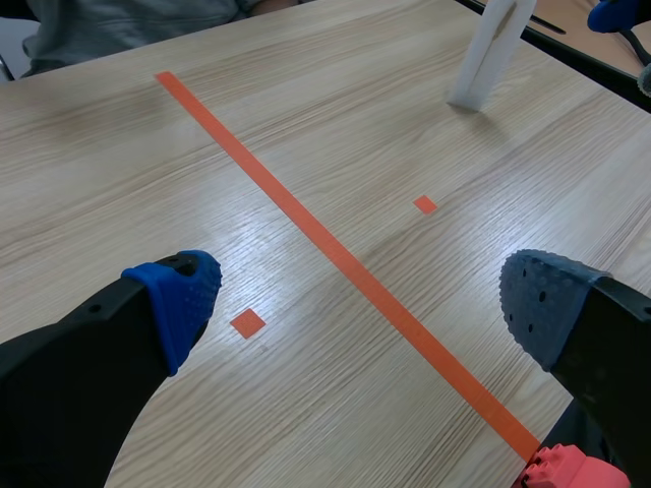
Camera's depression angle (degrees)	55
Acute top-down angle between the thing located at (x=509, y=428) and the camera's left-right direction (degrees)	49
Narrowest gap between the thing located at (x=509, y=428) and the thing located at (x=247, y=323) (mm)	82
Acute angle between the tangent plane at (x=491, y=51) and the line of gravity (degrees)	1
